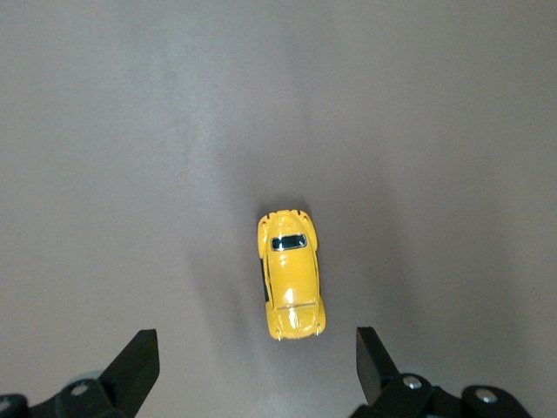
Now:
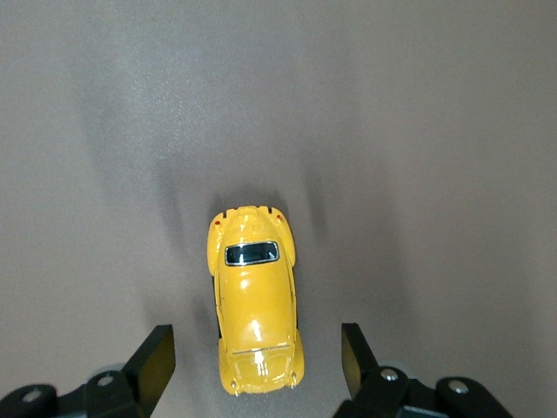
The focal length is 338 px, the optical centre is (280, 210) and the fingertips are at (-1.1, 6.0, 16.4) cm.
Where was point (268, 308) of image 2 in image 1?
[300, 279]
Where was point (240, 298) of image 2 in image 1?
[281, 272]
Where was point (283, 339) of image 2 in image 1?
[310, 299]
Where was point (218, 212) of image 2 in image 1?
[264, 215]
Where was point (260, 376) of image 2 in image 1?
[295, 327]
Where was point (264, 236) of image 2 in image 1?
[295, 230]
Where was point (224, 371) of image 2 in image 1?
[271, 322]
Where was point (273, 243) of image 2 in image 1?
[302, 235]
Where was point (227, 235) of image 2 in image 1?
[271, 230]
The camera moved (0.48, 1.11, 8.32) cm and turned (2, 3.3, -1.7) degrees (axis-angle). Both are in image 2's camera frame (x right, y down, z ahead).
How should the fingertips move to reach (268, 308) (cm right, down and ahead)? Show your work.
Same point in image 1: (300, 279)
Lens distortion: small, but the parallax is too slight for a reliable depth
Estimated depth ~ 17.4 cm
Right of the camera = (x - centre x) * depth / focal length = (268 - 280) * 17.4 / 338 = -0.6 cm
Down from the camera = (y - centre y) * depth / focal length = (308 - 210) * 17.4 / 338 = 5.0 cm
Offset = (right, down, depth) - fingertips = (-0.6, 5.0, 17.4) - (-1.1, 6.0, 16.4) = (0.5, -1.0, 1.0) cm
Is that point where the fingertips would close? maybe
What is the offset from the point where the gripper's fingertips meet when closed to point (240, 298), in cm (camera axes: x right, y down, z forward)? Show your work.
Same point in image 1: (281, 272)
Lens distortion: small
Corrected for the turn = (281, 272) rotated by (-2, -3.3, 1.7) degrees = (259, 284)
Parallax in x = 259 - 240 = 19 px
Pixels from centre = 259 - 280 = -21 px
Depth = (focal length * move right - pixels from centre * move ahead) / parallax = (338 * 0.48 - (-21) * 8.32) / 19 = (162.24 - (-174.72)) / 19 = 336.96 / 19 = 17.7 cm
Right of the camera = (x - centre x) * depth / focal length = (240 - 280) * 17.7 / 338 = -2.1 cm
Down from the camera = (y - centre y) * depth / focal length = (298 - 210) * 17.7 / 338 = 4.6 cm
Offset = (right, down, depth) - fingertips = (-2.1, 4.6, 17.7) - (-1.1, 6.0, 16.4) = (-1.0, -1.4, 1.3) cm
Is that point where the fingertips would close? maybe
